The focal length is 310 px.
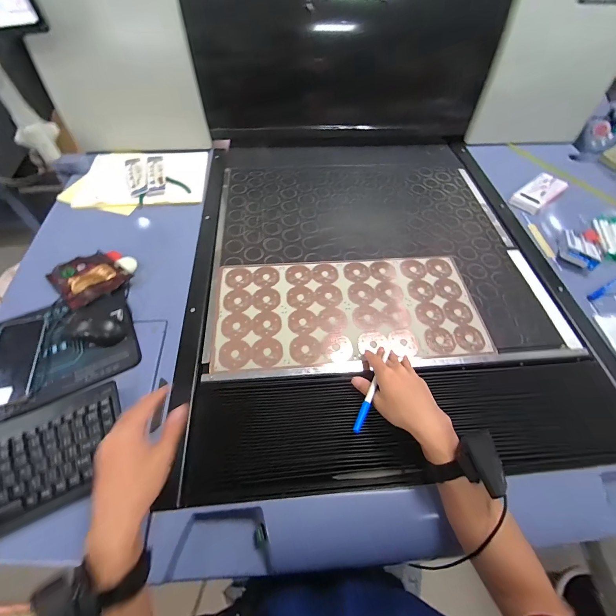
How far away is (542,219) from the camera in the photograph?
2.491ft

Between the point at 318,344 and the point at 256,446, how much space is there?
199 mm

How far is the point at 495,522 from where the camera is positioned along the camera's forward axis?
0.371 metres

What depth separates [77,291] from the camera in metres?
0.610

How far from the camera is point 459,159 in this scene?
0.934 meters

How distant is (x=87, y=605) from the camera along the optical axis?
10.89 inches

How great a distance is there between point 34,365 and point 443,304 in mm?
751

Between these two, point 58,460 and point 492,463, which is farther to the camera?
point 58,460

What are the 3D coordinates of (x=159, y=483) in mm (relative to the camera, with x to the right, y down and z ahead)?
(-163, 193, 341)

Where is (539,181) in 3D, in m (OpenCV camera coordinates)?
(0.618, -0.337, 0.829)

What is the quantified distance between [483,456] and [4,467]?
0.623m

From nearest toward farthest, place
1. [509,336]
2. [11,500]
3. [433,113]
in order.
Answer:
[11,500]
[509,336]
[433,113]

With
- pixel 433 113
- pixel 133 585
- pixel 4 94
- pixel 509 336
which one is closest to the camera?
pixel 133 585

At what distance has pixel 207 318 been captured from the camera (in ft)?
1.952

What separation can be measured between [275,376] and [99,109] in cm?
88.7

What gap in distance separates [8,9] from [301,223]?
700 millimetres

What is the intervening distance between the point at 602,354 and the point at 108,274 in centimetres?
96.7

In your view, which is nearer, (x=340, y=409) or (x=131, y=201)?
(x=340, y=409)

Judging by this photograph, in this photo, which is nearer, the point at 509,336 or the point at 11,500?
the point at 11,500

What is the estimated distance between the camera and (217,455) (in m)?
0.460

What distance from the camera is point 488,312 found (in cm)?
62.9

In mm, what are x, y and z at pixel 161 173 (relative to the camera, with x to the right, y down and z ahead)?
(-390, -357, 825)

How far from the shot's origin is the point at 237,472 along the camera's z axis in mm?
454
